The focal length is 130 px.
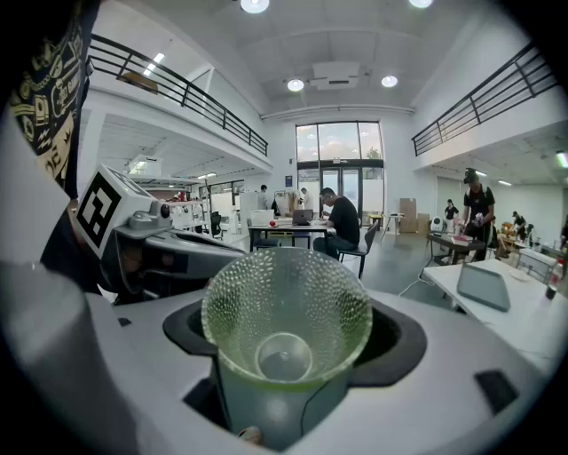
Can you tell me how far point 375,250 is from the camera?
110.48 inches

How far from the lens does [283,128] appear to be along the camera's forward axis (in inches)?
200.58

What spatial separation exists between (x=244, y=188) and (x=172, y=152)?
3610mm

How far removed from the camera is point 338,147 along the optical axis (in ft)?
15.826

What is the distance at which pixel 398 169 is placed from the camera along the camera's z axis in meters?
4.027

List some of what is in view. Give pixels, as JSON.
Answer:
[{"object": "pale green dimpled glass cup", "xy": [286, 311]}]

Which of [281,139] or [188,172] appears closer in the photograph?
[188,172]

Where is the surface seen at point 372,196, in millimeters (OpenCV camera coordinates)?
(3341, -1126, 4778)

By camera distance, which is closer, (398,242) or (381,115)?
(398,242)

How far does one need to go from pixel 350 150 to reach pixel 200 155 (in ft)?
17.267

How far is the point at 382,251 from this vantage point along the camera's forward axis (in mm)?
2705

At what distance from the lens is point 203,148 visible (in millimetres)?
2597

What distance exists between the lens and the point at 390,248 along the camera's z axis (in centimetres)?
280.4

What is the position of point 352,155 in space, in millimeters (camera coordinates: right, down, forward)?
(2579, -2796, 4712)

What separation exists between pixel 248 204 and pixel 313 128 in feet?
14.054

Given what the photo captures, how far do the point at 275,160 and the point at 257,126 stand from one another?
1560mm

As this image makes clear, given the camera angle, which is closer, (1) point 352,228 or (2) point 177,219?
(1) point 352,228

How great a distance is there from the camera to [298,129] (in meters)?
5.149
